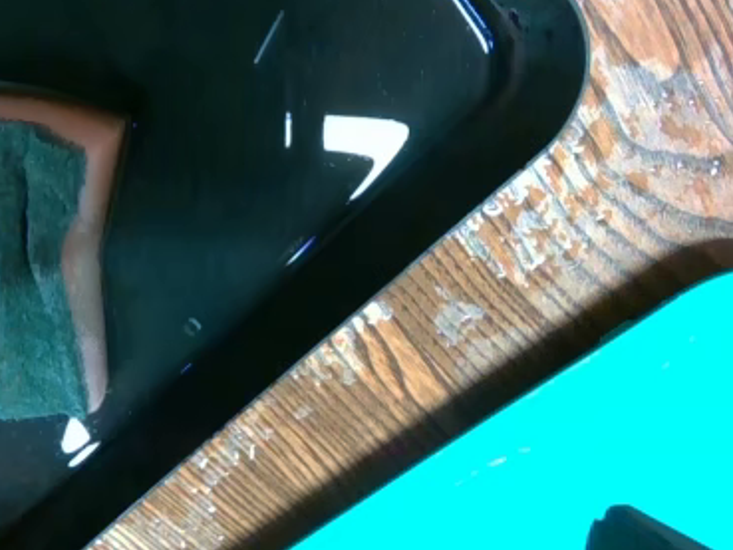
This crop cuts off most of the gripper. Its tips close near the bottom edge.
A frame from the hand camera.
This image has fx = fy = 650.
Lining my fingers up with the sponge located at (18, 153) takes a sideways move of 6.5 centimetres to the left.
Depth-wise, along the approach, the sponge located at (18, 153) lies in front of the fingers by 9.1 centimetres.
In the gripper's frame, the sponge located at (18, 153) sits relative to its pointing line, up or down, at 3.6 centimetres up.
